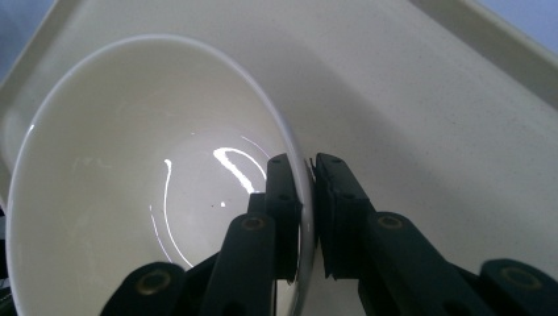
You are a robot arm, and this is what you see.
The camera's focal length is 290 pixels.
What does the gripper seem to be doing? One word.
Grasping
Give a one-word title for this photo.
Bowl
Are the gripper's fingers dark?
Yes, the gripper's fingers are black.
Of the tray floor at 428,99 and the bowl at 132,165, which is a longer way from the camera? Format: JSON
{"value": "bowl"}
